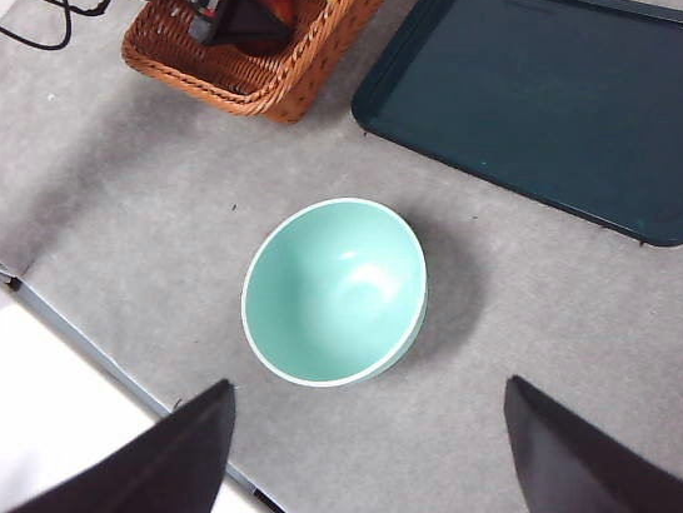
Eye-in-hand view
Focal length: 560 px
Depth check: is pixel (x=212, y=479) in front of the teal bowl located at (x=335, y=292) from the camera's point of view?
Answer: Yes
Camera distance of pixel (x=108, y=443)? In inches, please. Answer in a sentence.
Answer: Seen from the camera, pixel (x=108, y=443) lies at a depth of 16.5 inches.
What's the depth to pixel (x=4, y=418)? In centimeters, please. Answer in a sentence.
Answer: Along the camera's viewing axis, pixel (x=4, y=418) is 46.7 centimeters out.
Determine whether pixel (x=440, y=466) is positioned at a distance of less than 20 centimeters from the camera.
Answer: No
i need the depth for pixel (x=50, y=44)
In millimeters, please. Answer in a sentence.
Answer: In this image, the depth of pixel (x=50, y=44) is roughly 661 millimeters.
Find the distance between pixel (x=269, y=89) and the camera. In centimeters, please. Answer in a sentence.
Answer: The estimated depth of pixel (x=269, y=89) from the camera is 41.5 centimeters.
